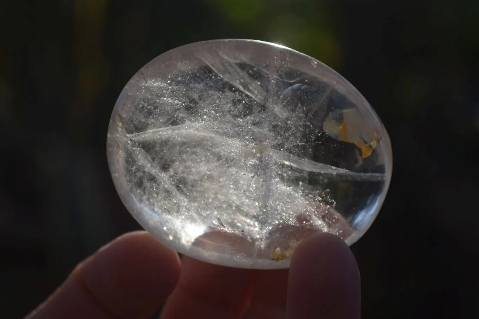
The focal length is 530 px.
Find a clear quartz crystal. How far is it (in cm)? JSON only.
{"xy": [247, 153], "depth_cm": 12.0}
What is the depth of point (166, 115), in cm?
12.3
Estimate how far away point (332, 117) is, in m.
0.121
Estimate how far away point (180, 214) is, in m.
0.123
